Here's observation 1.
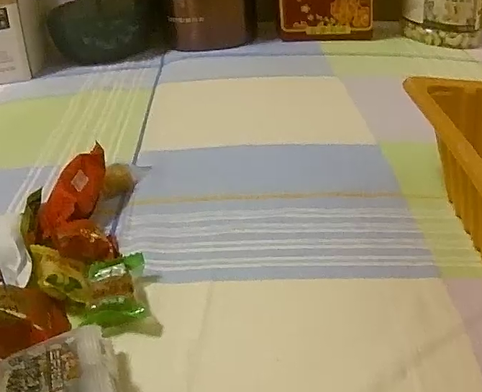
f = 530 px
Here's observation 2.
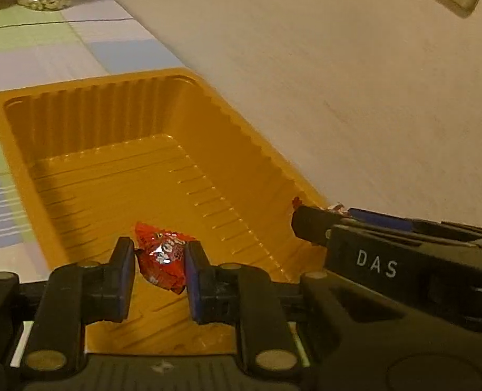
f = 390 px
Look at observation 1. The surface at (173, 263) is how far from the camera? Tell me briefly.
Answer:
That's 27.4cm.
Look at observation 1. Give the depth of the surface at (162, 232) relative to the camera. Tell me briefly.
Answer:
It's about 29.8cm away.
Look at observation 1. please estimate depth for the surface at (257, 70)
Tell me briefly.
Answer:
52.6cm from the camera.
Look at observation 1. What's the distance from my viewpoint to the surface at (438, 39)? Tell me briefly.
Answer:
Depth: 59.5cm.
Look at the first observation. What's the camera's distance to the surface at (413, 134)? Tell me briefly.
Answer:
Roughly 39.5cm.
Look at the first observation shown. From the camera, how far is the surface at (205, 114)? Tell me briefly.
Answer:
43.9cm, roughly.
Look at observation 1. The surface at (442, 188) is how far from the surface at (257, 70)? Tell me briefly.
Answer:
That's roughly 25.4cm.
